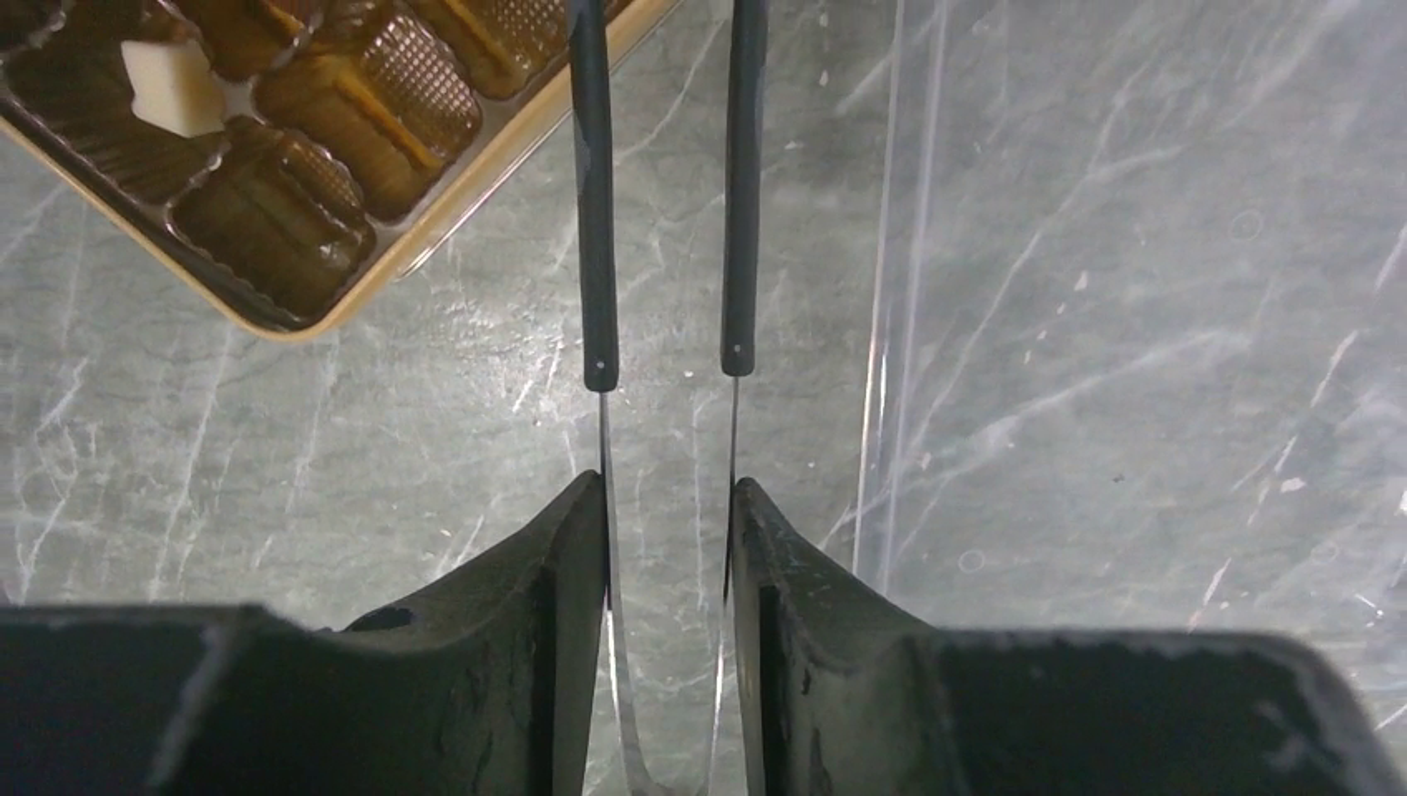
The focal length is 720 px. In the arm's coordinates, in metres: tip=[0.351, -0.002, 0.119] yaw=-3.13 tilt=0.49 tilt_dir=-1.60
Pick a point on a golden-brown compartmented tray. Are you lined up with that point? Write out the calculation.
Golden-brown compartmented tray: pixel (397, 98)
Where the gripper would land: (678, 333)
Offset right in the image ≈ -0.080 m
Offset up in the image ≈ 0.075 m
Image right, in the arm's axes = (cos(yaw), sin(yaw)) = (cos(-3.13), sin(-3.13)) = (-1.000, -0.012)
Image up, in the arm's axes = (-sin(yaw), cos(yaw)) = (0.012, -1.000)
Move = offset right × image right + offset up × image up = -0.080 × (-1.000, -0.012) + 0.075 × (0.012, -1.000) = (0.081, -0.074) m
Target = tip + move = (0.351, -0.002) + (0.081, -0.074) = (0.432, -0.076) m
Distance to move = √(0.081² + (-0.074)²) = 0.110 m
Lined up (within 0.02 m)? 0.110 ≥ 0.02, so no
